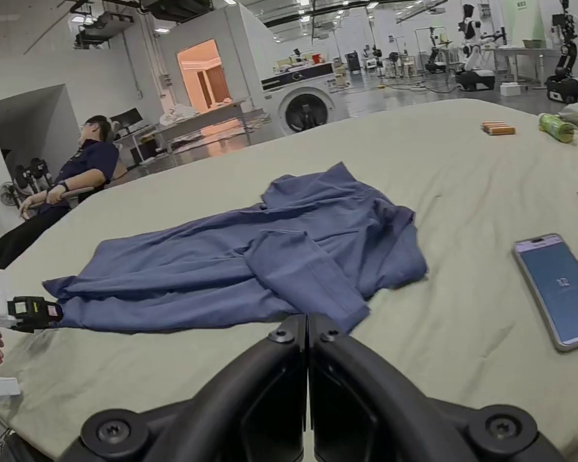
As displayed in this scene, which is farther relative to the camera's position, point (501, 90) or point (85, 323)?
point (501, 90)

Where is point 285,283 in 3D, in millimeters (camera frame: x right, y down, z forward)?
(-5, 62, 324)

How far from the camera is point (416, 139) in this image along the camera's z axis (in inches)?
25.81

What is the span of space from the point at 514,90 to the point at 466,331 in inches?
183.14

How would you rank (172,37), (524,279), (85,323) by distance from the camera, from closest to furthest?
1. (524,279)
2. (85,323)
3. (172,37)

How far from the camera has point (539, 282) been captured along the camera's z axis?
8.04 inches

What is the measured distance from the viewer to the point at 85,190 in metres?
1.30

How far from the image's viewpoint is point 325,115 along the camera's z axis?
2100 millimetres

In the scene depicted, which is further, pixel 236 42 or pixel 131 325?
pixel 236 42

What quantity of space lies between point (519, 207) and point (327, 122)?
78.83 inches

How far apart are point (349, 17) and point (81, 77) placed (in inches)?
277.75

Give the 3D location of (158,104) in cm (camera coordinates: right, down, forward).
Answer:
(-333.7, -303.9, 594.1)

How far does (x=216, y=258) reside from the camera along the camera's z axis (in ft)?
1.47

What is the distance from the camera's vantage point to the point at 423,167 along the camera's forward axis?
510mm

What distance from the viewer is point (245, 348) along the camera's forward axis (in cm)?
28.9

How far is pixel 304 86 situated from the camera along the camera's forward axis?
6.361 ft

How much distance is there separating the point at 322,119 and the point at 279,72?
0.54m

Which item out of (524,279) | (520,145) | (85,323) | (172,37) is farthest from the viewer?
(172,37)

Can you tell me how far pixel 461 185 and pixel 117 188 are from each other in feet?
4.67

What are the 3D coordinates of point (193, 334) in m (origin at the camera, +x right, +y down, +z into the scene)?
(-0.120, 0.132, 0.323)

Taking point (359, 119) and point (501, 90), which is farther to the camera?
point (501, 90)

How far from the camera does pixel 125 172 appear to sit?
17.844ft

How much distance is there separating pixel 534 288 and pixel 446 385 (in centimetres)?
13.8
